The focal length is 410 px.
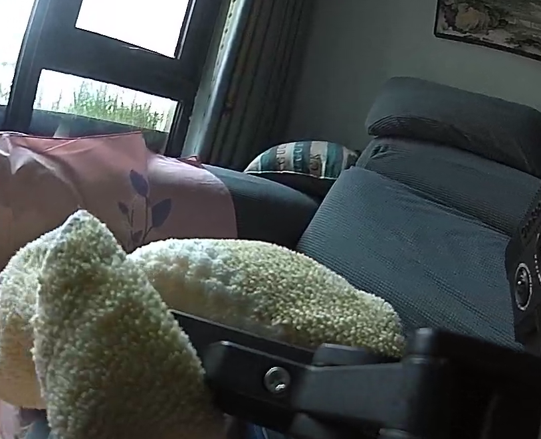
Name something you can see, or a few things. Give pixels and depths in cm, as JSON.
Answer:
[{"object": "bunched yellow fleece towel", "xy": [145, 418], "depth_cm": 7.5}]

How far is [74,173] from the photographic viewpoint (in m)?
0.646

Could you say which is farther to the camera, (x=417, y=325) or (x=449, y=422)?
(x=417, y=325)

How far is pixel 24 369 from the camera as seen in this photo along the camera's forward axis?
4.01 inches

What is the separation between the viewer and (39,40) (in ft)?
3.468

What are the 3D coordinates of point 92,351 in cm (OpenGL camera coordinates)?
(-3.5, -2.6, -7.3)

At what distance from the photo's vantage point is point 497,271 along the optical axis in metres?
0.770

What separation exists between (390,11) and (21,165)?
1.407 m

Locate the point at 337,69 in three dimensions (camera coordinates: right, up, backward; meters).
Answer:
(0.287, 0.592, -1.528)

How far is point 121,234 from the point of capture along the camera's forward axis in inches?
26.62

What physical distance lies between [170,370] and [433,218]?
3.045 feet

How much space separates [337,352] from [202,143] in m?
1.385

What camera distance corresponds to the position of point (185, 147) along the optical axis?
159.3cm

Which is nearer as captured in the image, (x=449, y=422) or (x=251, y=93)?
(x=449, y=422)

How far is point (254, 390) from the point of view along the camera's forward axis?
73 millimetres

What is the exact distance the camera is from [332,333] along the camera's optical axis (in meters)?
0.102

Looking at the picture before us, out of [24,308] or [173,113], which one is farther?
[173,113]

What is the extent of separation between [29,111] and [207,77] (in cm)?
67.4
